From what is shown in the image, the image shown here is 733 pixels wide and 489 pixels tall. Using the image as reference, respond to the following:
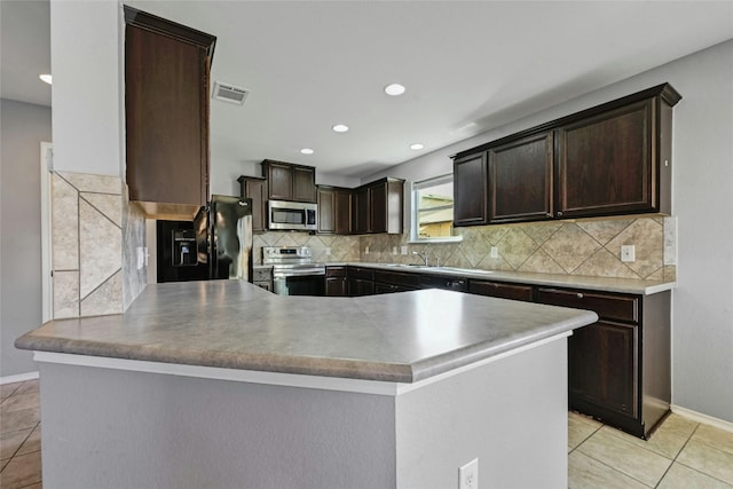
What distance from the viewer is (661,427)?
6.31ft

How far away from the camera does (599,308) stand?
198cm

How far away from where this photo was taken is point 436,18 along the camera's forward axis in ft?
5.62

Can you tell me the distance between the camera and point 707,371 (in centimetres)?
196

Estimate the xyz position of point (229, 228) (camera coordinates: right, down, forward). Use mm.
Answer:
(-1682, -197, 3816)

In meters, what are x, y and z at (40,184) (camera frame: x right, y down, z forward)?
(-2.84, -0.52, 2.70)

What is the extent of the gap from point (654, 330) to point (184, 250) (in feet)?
13.8

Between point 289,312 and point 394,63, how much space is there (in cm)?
186

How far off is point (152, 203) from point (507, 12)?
2.06 metres

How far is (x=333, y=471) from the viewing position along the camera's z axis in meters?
0.75

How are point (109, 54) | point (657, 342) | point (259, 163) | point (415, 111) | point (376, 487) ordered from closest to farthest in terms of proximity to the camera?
point (376, 487) → point (109, 54) → point (657, 342) → point (415, 111) → point (259, 163)

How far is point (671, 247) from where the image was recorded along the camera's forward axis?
2096 mm

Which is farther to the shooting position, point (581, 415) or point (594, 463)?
point (581, 415)

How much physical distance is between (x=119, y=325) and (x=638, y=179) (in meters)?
2.79

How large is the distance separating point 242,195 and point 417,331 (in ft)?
13.6

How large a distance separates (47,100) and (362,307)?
11.1ft

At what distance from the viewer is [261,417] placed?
0.78m

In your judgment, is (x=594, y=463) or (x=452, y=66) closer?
(x=594, y=463)

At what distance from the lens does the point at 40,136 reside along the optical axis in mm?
2717

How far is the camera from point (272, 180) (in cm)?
448

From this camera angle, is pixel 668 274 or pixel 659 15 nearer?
pixel 659 15

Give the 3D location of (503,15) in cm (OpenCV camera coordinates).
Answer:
(74, -124, 169)

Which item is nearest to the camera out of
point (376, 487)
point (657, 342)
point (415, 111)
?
point (376, 487)
